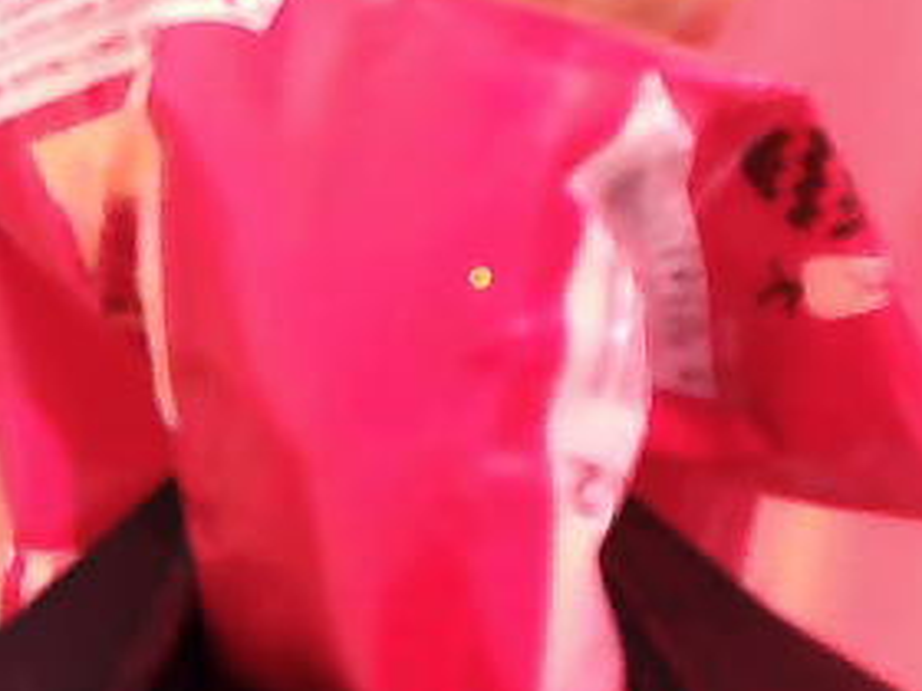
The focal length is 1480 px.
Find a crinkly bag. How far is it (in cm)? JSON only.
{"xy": [400, 258], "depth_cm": 9.6}
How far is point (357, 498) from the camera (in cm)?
8.8
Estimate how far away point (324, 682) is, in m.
0.09
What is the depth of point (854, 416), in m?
0.12
